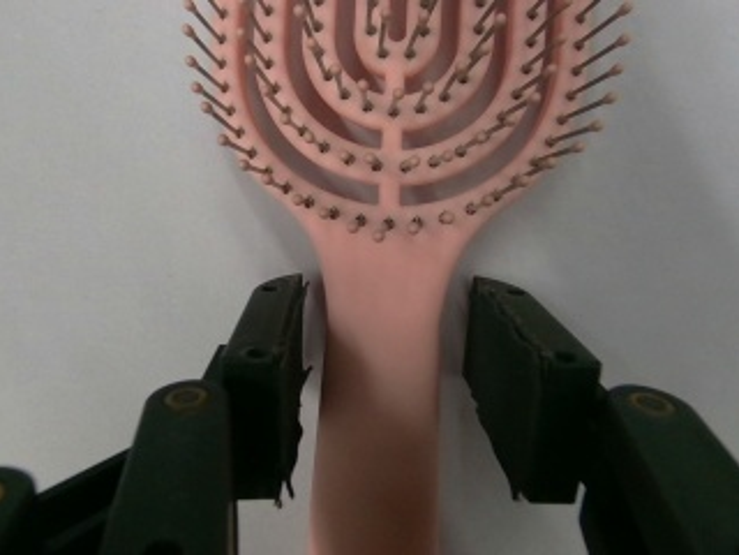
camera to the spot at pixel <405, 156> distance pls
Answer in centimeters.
7.6 cm.
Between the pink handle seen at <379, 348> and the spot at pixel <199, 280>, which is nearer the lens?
The pink handle seen at <379, 348>.
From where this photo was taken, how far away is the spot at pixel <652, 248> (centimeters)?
10.8 cm.
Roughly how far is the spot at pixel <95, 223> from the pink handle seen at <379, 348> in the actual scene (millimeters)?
73 mm.
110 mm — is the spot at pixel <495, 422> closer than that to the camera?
Yes.
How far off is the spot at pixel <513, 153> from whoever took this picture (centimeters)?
8.3 cm.
